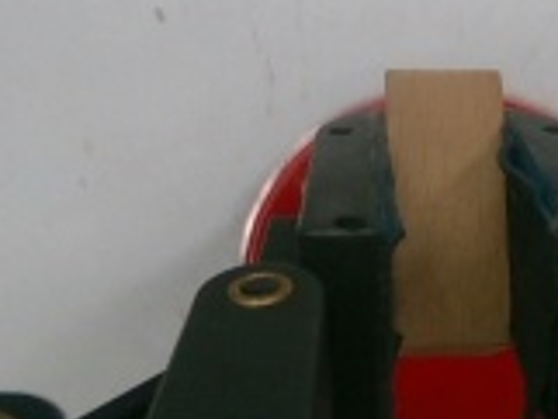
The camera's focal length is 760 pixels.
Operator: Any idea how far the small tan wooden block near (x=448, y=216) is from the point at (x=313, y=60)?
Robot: 8.4 cm
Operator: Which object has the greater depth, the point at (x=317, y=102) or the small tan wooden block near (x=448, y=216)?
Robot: The point at (x=317, y=102)
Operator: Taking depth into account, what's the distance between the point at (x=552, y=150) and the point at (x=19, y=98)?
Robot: 13.4 cm
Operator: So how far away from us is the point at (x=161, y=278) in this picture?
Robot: 16.4 cm
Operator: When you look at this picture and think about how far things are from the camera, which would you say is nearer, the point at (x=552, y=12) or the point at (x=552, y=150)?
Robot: The point at (x=552, y=150)
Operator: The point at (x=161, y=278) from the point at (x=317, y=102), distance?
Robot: 5.1 cm
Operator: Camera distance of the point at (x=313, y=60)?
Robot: 17.5 cm
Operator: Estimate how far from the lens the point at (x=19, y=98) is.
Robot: 18.7 cm
